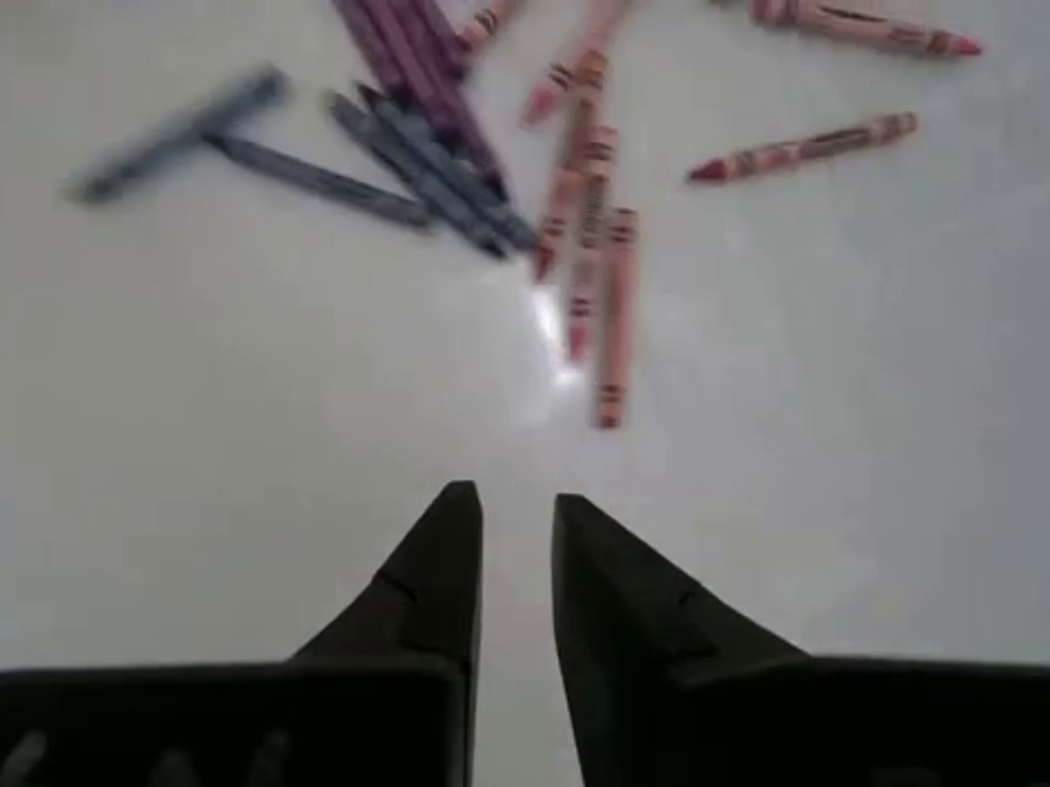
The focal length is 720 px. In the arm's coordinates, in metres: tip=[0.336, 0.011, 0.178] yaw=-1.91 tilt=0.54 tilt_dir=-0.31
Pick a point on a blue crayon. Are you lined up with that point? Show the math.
Blue crayon: pixel (256, 90)
Where the gripper would land: (487, 528)
Offset right in the picture ~ -0.093 m
Offset up in the picture ~ 0.175 m
Picture right, in the arm's axes = (cos(yaw), sin(yaw)) = (cos(-1.91), sin(-1.91)) = (-0.333, -0.943)
Picture up, in the arm's axes = (-sin(yaw), cos(yaw)) = (0.943, -0.333)
Move = offset right * picture right + offset up * picture up = -0.093 * (-0.333, -0.943) + 0.175 * (0.943, -0.333) = (0.196, 0.029) m
New position = tip + move = (0.336, 0.011) + (0.196, 0.029) = (0.532, 0.040) m
Length of the move = sqrt(0.196**2 + 0.029**2) = 0.198 m
Lined up (within 0.02 m)? 0.198 >= 0.02, so no
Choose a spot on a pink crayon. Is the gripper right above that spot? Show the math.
Pink crayon: pixel (899, 34)
Where the gripper would land: (487, 528)
Offset right in the picture ~ 0.167 m
Offset up in the picture ~ 0.196 m
Picture right, in the arm's axes = (cos(yaw), sin(yaw)) = (cos(-1.91), sin(-1.91)) = (-0.333, -0.943)
Picture up, in the arm's axes = (-sin(yaw), cos(yaw)) = (0.943, -0.333)
Move = offset right * picture right + offset up * picture up = 0.167 * (-0.333, -0.943) + 0.196 * (0.943, -0.333) = (0.129, -0.223) m
New position = tip + move = (0.336, 0.011) + (0.129, -0.223) = (0.465, -0.212) m
Length of the move = sqrt(0.129**2 + (-0.223)**2) = 0.258 m
Lined up (within 0.02 m)? 0.258 >= 0.02, so no
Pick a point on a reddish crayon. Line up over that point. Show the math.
Reddish crayon: pixel (879, 132)
Where the gripper would land: (487, 528)
Offset right in the picture ~ 0.155 m
Offset up in the picture ~ 0.153 m
Picture right, in the arm's axes = (cos(yaw), sin(yaw)) = (cos(-1.91), sin(-1.91)) = (-0.333, -0.943)
Picture up, in the arm's axes = (-sin(yaw), cos(yaw)) = (0.943, -0.333)
Move = offset right * picture right + offset up * picture up = 0.155 * (-0.333, -0.943) + 0.153 * (0.943, -0.333) = (0.093, -0.197) m
New position = tip + move = (0.336, 0.011) + (0.093, -0.197) = (0.429, -0.186) m
Length of the move = sqrt(0.093**2 + (-0.197)**2) = 0.218 m
Lined up before the move (within 0.02 m)? 0.218 >= 0.02, so no
